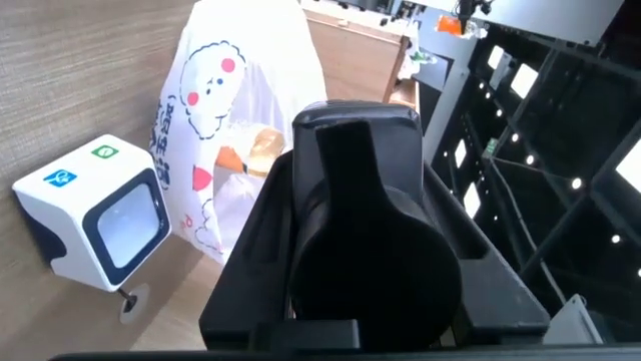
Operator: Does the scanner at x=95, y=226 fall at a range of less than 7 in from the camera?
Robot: No
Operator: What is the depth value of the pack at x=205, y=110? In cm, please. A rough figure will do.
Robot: The pack at x=205, y=110 sits about 32 cm away.
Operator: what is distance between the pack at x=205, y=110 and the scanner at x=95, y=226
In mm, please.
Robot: ~138 mm
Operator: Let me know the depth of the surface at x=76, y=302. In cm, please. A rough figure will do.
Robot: Estimated at 36 cm.
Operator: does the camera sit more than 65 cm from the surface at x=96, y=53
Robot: No
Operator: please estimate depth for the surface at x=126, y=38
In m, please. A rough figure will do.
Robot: 0.31 m.
